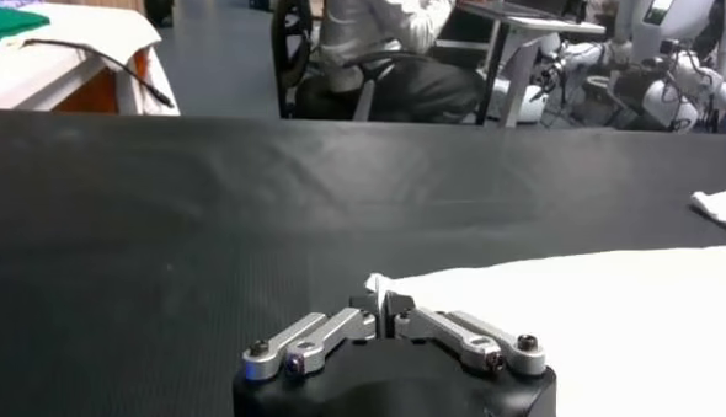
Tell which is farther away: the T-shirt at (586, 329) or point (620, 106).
Point (620, 106).
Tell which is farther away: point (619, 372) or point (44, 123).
Point (44, 123).
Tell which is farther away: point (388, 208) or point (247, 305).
Point (388, 208).
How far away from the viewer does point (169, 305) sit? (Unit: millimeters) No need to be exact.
225 mm.
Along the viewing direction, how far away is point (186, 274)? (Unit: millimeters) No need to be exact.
244 mm.
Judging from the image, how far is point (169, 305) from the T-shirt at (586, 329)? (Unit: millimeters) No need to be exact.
244 mm.
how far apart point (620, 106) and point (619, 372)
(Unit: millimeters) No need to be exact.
2315 mm.
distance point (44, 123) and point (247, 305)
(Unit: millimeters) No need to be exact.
303 mm.
